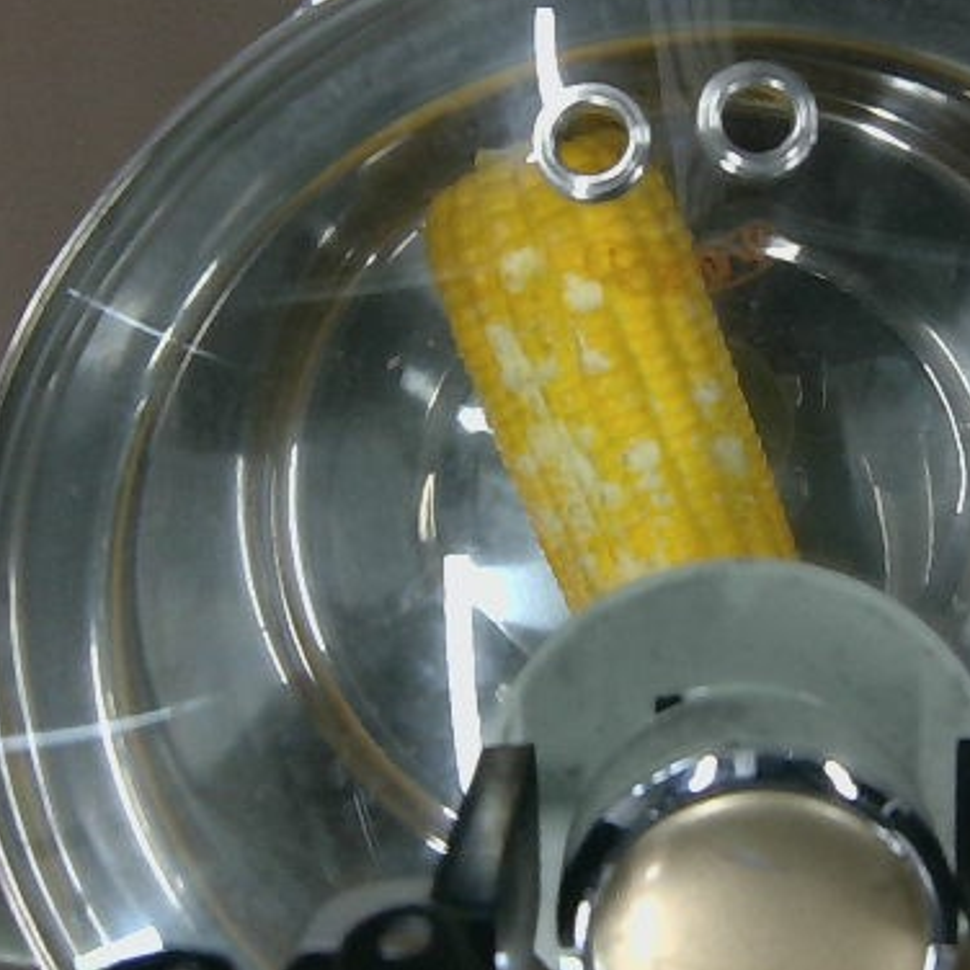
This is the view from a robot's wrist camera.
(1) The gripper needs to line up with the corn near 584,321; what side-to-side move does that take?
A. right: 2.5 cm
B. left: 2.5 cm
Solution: B. left: 2.5 cm
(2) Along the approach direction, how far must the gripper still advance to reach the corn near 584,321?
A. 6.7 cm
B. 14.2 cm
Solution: A. 6.7 cm
